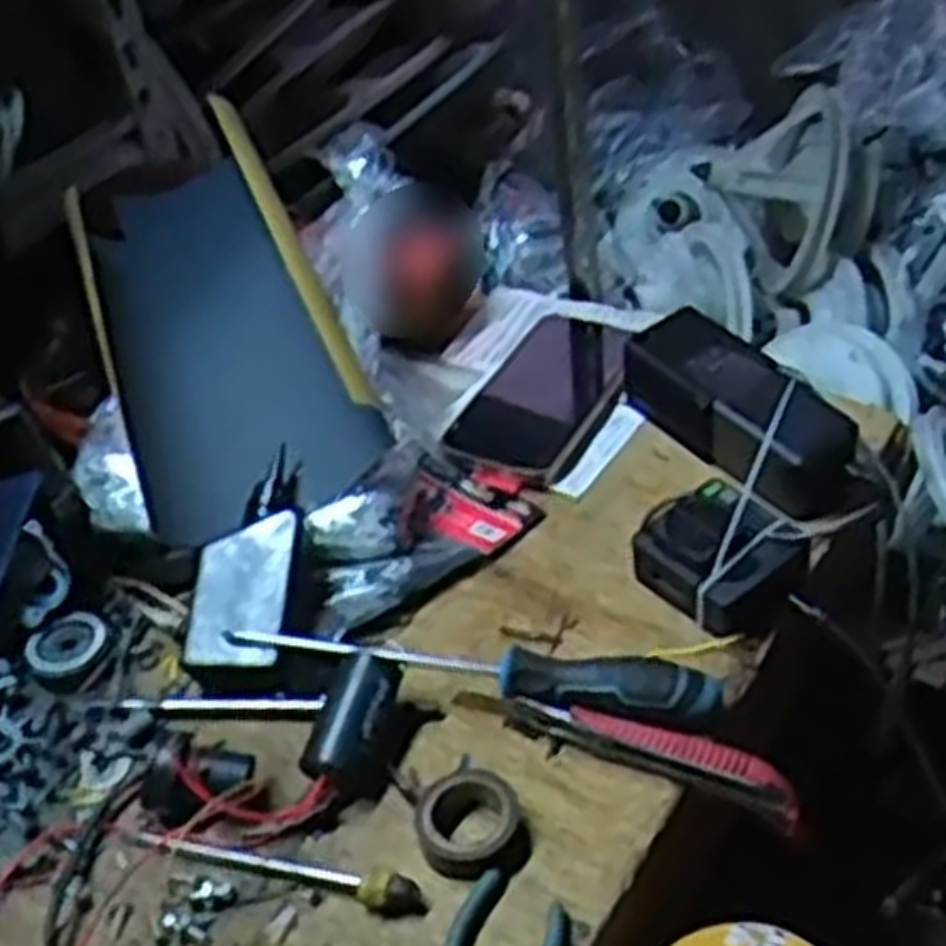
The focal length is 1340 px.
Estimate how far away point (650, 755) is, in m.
0.671
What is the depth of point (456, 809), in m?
0.641
